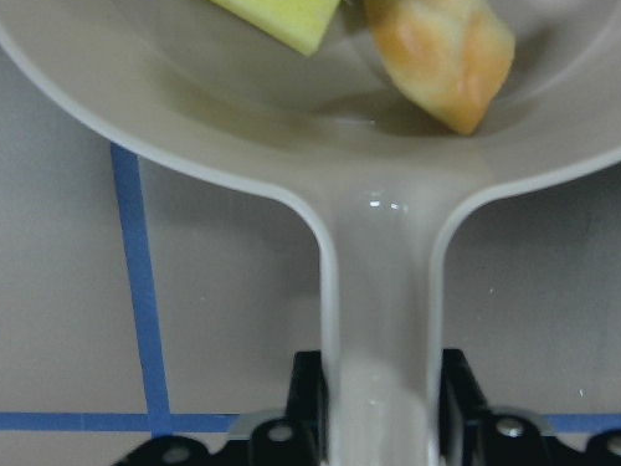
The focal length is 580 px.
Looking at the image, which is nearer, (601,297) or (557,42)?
(557,42)

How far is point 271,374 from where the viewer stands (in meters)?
0.250

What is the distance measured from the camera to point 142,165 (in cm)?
22.5

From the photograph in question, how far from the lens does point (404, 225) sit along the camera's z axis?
142 millimetres

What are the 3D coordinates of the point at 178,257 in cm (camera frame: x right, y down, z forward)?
(-5.3, 1.0, 23.6)

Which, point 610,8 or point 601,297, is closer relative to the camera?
point 610,8

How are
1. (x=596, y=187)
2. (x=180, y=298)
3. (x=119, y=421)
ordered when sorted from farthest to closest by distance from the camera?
(x=119, y=421) → (x=180, y=298) → (x=596, y=187)

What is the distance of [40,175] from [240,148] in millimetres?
109

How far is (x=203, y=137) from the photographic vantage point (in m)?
0.157

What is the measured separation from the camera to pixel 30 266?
241 mm

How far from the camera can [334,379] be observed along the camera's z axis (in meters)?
0.143

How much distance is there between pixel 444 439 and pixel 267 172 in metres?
0.079

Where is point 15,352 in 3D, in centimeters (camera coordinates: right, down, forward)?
(-12.6, 5.1, 25.4)

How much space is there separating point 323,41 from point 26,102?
0.114m

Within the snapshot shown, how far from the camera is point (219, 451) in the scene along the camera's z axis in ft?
0.362

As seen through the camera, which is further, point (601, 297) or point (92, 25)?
point (601, 297)

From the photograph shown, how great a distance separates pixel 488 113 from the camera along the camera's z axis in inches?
7.23

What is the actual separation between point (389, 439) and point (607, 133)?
94 millimetres

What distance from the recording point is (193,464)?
103 millimetres

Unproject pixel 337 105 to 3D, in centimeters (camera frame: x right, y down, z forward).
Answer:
(0.9, -4.2, 19.0)

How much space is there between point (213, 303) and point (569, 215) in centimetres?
14.6

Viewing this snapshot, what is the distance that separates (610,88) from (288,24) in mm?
94

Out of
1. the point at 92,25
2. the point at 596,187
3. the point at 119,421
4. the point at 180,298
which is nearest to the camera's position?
the point at 92,25
